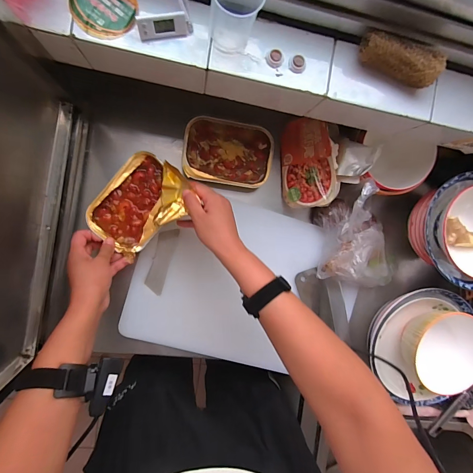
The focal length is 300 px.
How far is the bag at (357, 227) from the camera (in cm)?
51.8
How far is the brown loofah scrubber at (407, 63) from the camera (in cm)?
36.5
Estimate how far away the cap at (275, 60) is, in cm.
35.4
